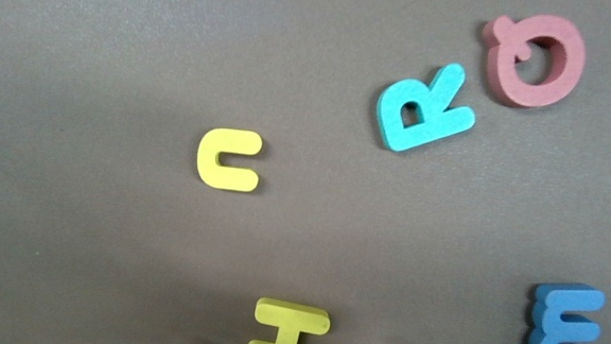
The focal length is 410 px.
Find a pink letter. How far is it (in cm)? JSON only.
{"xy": [554, 33], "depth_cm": 14.8}
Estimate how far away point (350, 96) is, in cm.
16.1
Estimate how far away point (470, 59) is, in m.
0.158
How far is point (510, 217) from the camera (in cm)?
16.8
